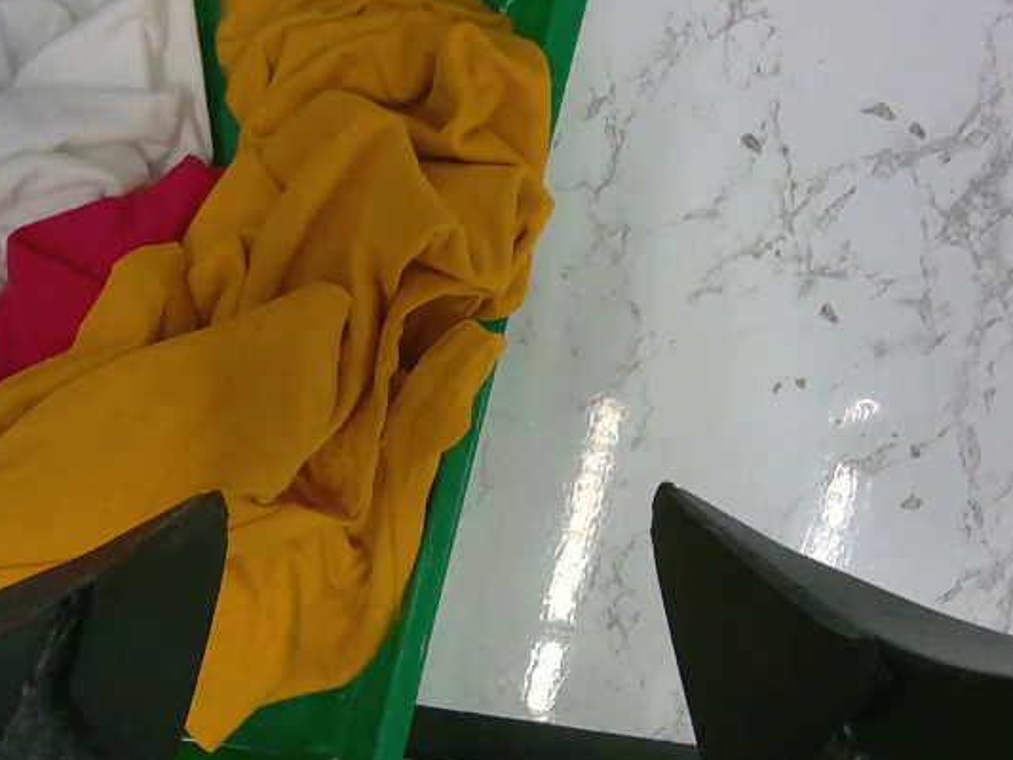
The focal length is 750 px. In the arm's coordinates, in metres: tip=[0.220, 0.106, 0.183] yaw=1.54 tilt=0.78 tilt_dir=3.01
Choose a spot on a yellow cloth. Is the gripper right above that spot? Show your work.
Yellow cloth: pixel (287, 360)
Going straight down, the gripper lands at: (414, 442)
Offset right in the image ~ -0.037 m
Offset up in the image ~ 0.026 m
Image right, in the arm's axes = (cos(yaw), sin(yaw)) = (cos(1.54), sin(1.54)) = (0.031, 1.000)
Image up, in the arm's axes = (-sin(yaw), cos(yaw)) = (-1.000, 0.031)
Move = offset right * image right + offset up * image up = -0.037 * (0.031, 1.000) + 0.026 * (-1.000, 0.031) = (-0.027, -0.036) m
Target = tip + move = (0.220, 0.106) + (-0.027, -0.036) = (0.193, 0.070) m
Distance to move = sqrt((-0.027)**2 + (-0.036)**2) = 0.045 m
Lined up (within 0.02 m)? 0.045 >= 0.02, so no
